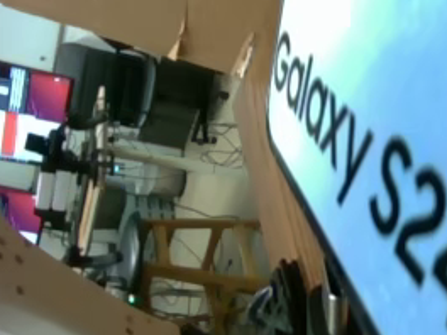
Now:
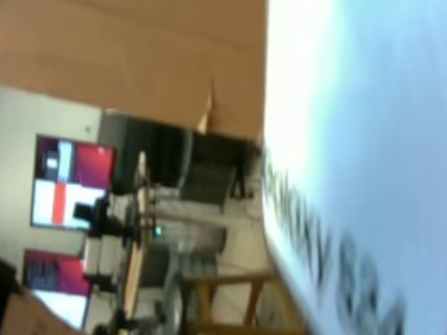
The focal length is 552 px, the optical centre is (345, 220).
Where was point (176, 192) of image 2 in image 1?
[136, 131]
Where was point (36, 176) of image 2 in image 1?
out of view
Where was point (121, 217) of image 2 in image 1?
[76, 152]
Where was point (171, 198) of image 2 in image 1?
[131, 138]
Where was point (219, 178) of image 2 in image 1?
[181, 119]
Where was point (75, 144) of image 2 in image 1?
[29, 72]
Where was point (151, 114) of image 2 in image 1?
[117, 35]
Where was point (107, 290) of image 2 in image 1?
[59, 228]
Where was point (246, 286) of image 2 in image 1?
[205, 232]
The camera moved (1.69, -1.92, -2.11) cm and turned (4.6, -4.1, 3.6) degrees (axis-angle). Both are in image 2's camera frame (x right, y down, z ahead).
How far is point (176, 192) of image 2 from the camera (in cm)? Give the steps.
Same point in image 1: (136, 131)
Lens distortion: small
With the camera's turn undone = (136, 131) rotated by (-4.6, 4.1, -3.6) degrees = (178, 189)
Parallax in y = 189 − 192 = -3 px, too small to triangulate
Depth ≈ 376.8 cm
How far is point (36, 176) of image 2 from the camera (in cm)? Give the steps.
Same point in image 1: out of view, so can't triangulate
Depth ≈ 269.9 cm
